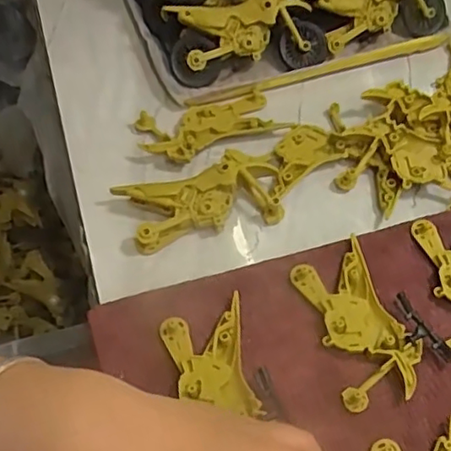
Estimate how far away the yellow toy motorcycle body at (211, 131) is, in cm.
42.5
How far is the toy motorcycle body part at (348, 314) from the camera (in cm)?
35.5
